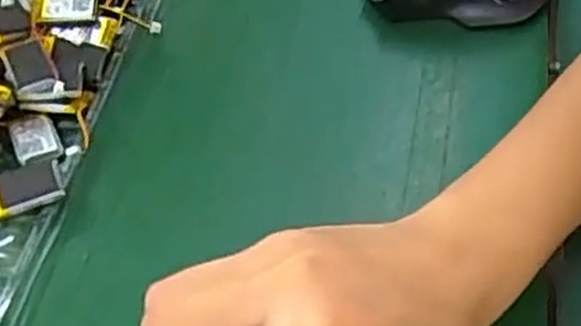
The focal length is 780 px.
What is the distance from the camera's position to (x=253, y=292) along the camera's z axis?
253mm

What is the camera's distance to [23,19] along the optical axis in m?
0.453

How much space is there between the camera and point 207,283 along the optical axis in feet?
0.866

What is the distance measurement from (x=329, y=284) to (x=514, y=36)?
0.786 feet

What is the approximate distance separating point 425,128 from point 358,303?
0.171m

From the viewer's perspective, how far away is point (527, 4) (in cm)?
42.7

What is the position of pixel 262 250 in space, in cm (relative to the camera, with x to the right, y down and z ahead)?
(-0.8, 2.8, 26.6)

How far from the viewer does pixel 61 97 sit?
43.0 cm

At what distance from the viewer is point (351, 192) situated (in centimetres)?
38.9

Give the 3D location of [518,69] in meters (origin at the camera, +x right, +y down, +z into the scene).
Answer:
(0.127, -0.051, 0.421)

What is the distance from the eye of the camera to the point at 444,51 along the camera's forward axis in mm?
433

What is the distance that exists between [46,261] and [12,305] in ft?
0.079

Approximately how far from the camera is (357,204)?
38.4 cm

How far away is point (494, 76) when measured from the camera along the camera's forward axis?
1.384 ft

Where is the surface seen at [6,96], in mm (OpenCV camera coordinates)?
(-134, -34, 414)
